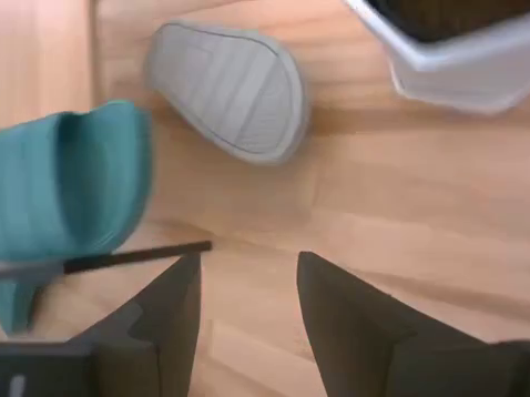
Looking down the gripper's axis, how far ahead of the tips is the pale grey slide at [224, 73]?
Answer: 24.6 cm
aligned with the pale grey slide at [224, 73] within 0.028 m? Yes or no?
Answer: no
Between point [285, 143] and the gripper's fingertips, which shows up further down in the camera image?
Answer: the gripper's fingertips
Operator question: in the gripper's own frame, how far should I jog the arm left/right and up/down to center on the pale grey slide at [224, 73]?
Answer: 0.7 cm to the left / 5.0 cm up
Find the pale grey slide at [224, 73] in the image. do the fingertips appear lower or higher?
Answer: lower
